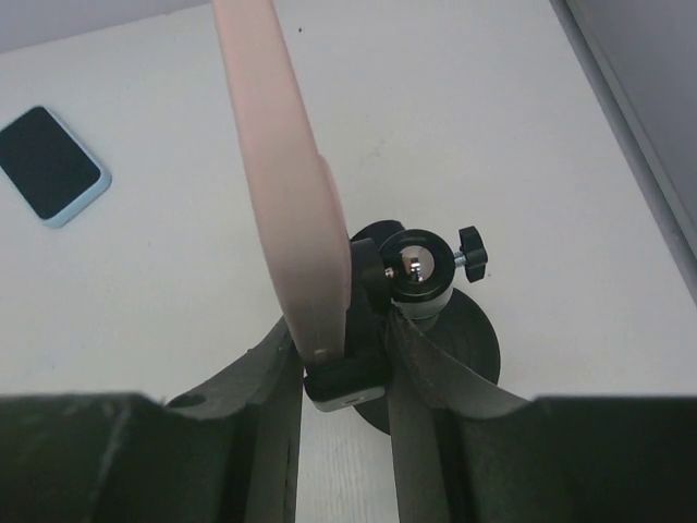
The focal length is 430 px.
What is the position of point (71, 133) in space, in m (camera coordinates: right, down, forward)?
(-0.282, -0.136, 0.426)

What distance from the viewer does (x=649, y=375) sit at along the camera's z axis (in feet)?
0.895

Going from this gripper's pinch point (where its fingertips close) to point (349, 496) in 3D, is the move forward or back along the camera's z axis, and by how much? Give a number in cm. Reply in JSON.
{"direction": "forward", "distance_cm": 12.4}

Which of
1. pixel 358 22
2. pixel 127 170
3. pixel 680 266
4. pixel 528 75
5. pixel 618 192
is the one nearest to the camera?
pixel 680 266

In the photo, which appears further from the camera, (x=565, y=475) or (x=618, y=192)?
(x=618, y=192)

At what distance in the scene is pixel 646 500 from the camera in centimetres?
2.9

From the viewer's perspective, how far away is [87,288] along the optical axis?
36.4 centimetres

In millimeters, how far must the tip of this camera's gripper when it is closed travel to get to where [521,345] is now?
190

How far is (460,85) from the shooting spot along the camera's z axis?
0.385 m

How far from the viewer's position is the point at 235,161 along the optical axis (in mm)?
391

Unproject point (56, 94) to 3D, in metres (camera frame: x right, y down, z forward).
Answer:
(-0.324, -0.191, 0.464)

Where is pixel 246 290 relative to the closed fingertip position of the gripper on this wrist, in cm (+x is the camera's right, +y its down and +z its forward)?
(-8.1, 0.1, 19.1)

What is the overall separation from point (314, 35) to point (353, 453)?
0.399 meters

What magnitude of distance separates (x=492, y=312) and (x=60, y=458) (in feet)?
0.984

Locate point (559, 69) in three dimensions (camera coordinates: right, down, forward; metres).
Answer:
(0.187, -0.177, 0.376)

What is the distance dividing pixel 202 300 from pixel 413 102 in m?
0.254

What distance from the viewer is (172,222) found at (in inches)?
14.80

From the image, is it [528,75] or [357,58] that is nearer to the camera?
[528,75]

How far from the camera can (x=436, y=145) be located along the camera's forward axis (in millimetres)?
365

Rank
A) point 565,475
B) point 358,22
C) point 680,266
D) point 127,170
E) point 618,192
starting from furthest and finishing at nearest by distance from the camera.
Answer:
1. point 358,22
2. point 127,170
3. point 618,192
4. point 680,266
5. point 565,475

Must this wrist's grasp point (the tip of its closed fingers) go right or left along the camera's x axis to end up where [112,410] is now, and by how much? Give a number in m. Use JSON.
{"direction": "left", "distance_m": 0.018}

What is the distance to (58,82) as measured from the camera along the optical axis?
0.472 metres

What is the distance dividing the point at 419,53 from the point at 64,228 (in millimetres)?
374

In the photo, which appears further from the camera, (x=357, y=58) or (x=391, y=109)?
(x=357, y=58)

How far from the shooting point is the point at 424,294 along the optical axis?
16.7cm

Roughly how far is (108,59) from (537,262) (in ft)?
1.631

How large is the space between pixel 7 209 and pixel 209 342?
268 mm
